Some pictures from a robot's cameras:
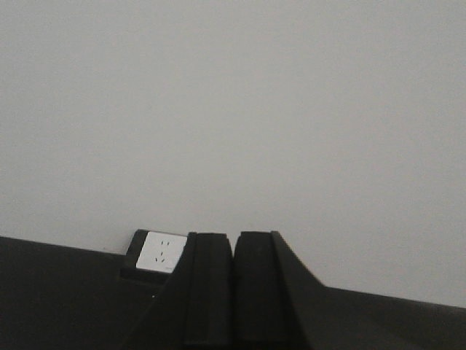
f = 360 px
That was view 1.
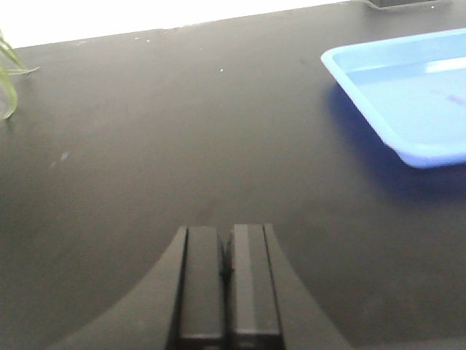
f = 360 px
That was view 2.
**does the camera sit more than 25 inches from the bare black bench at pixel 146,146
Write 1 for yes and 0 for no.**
0

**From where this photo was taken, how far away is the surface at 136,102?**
20.0 inches

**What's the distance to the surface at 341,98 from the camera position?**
17.2 inches

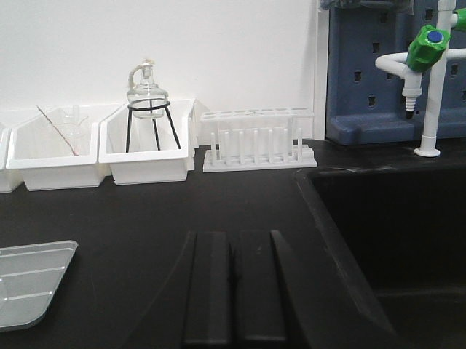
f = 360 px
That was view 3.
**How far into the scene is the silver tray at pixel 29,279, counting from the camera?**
16.2 inches

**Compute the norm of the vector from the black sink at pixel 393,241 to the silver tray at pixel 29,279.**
23.9 inches

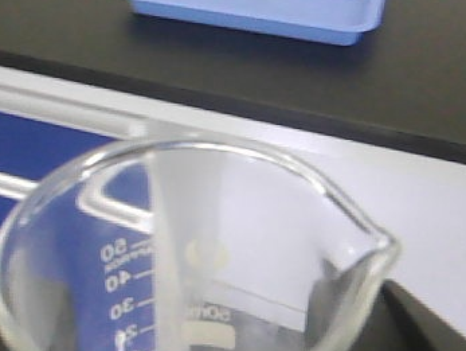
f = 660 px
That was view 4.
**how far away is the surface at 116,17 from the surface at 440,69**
15.6 inches

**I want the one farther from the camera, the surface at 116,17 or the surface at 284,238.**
the surface at 116,17

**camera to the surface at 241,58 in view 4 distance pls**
29.8 inches

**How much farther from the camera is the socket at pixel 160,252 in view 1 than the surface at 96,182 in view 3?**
3.9 inches

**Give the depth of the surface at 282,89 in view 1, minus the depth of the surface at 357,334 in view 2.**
20.6 inches

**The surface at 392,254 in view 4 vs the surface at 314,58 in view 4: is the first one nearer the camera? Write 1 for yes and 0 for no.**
1

